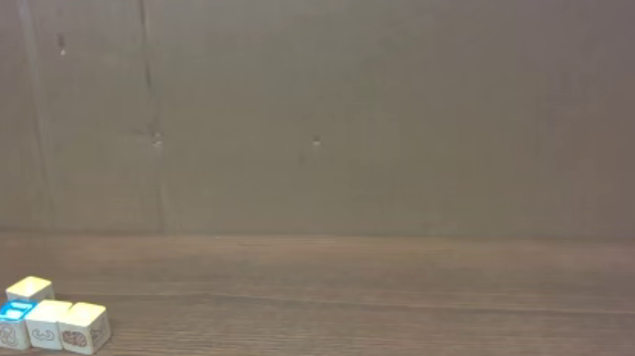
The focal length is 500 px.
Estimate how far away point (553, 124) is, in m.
0.55
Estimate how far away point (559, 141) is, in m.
0.56
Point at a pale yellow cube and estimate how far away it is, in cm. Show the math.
Position in the image: (32, 289)
Edge pixels: (6, 289), (52, 289)
Span in pixels = 52 - 6 = 46 px
Actual span: about 4.1 cm
Depth = focal length * actual span / span in pixels = 500 * 4.1 / 46 = 44.6 cm
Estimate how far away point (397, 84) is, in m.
0.55
